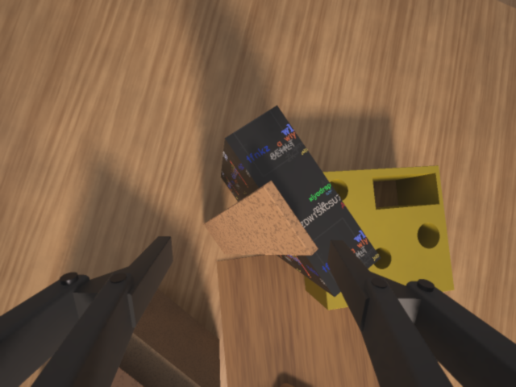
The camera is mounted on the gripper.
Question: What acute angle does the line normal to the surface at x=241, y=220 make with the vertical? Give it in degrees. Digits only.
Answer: 75

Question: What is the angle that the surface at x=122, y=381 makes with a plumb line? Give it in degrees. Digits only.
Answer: 41

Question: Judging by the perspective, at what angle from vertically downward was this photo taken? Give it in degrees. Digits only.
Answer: 10

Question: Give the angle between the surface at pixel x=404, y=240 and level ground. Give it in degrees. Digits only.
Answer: 0

